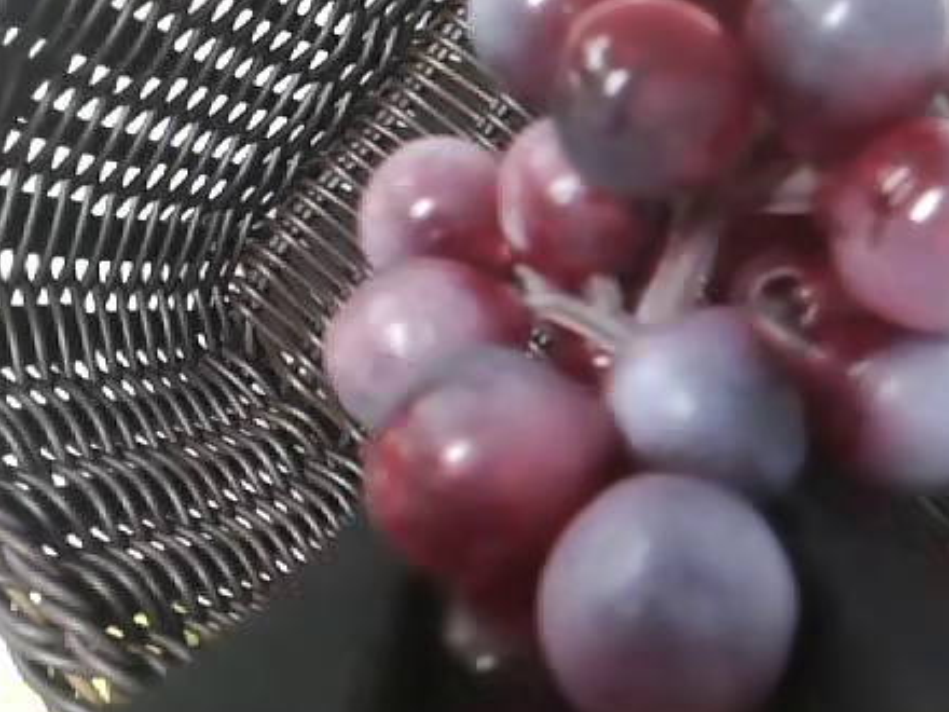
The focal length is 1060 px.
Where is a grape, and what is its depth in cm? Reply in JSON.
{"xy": [669, 587], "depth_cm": 7.5}
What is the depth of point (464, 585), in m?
0.08
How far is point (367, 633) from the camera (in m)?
0.08
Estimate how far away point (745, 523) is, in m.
0.08
